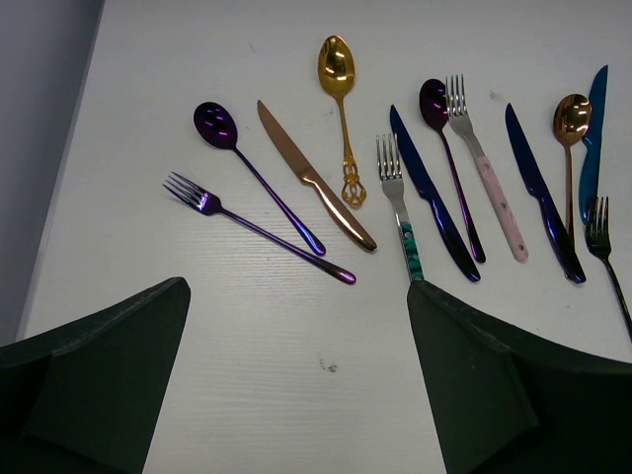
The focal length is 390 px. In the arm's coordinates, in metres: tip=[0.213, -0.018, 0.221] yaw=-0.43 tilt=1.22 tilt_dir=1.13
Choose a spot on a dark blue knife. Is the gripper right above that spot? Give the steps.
Dark blue knife: at (422, 182)
Spot straight below the gripper: (303, 341)
Error right in the picture ~ 0.123 m
Error up in the picture ~ 0.162 m
Picture right, in the arm's axes = (cos(yaw), sin(yaw)) = (cos(-0.43), sin(-0.43)) = (0.909, -0.417)
Picture up, in the arm's axes = (-sin(yaw), cos(yaw)) = (0.417, 0.909)
Move = error right * picture right + error up * picture up = 0.123 * (0.909, -0.417) + 0.162 * (0.417, 0.909) = (0.179, 0.096) m
New position = tip + move = (0.213, -0.018) + (0.179, 0.096) = (0.392, 0.078) m
Length of the move = sqrt(0.179**2 + 0.096**2) = 0.203 m
Lined up (within 0.02 m)? 0.203 >= 0.02, so no
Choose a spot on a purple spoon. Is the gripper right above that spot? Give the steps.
Purple spoon: at (213, 122)
Spot straight below the gripper: (303, 341)
Error right in the picture ~ -0.097 m
Error up in the picture ~ 0.221 m
Picture right, in the arm's axes = (cos(yaw), sin(yaw)) = (cos(-0.43), sin(-0.43)) = (0.909, -0.417)
Picture up, in the arm's axes = (-sin(yaw), cos(yaw)) = (0.417, 0.909)
Move = error right * picture right + error up * picture up = -0.097 * (0.909, -0.417) + 0.221 * (0.417, 0.909) = (0.004, 0.241) m
New position = tip + move = (0.213, -0.018) + (0.004, 0.241) = (0.217, 0.223) m
Length of the move = sqrt(0.004**2 + 0.241**2) = 0.241 m
Lined up (within 0.02 m)? 0.241 >= 0.02, so no
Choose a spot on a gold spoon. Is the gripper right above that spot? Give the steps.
Gold spoon: at (337, 69)
Spot straight below the gripper: (303, 341)
Error right in the picture ~ 0.035 m
Error up in the picture ~ 0.291 m
Picture right, in the arm's axes = (cos(yaw), sin(yaw)) = (cos(-0.43), sin(-0.43)) = (0.909, -0.417)
Picture up, in the arm's axes = (-sin(yaw), cos(yaw)) = (0.417, 0.909)
Move = error right * picture right + error up * picture up = 0.035 * (0.909, -0.417) + 0.291 * (0.417, 0.909) = (0.153, 0.250) m
New position = tip + move = (0.213, -0.018) + (0.153, 0.250) = (0.366, 0.232) m
Length of the move = sqrt(0.153**2 + 0.250**2) = 0.293 m
Lined up (within 0.02 m)? 0.293 >= 0.02, so no
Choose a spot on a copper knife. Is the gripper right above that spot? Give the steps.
Copper knife: at (294, 158)
Spot straight below the gripper: (303, 341)
Error right in the picture ~ -0.011 m
Error up in the picture ~ 0.190 m
Picture right, in the arm's axes = (cos(yaw), sin(yaw)) = (cos(-0.43), sin(-0.43)) = (0.909, -0.417)
Picture up, in the arm's axes = (-sin(yaw), cos(yaw)) = (0.417, 0.909)
Move = error right * picture right + error up * picture up = -0.011 * (0.909, -0.417) + 0.190 * (0.417, 0.909) = (0.069, 0.177) m
New position = tip + move = (0.213, -0.018) + (0.069, 0.177) = (0.282, 0.159) m
Length of the move = sqrt(0.069**2 + 0.177**2) = 0.190 m
Lined up (within 0.02 m)? 0.190 >= 0.02, so no
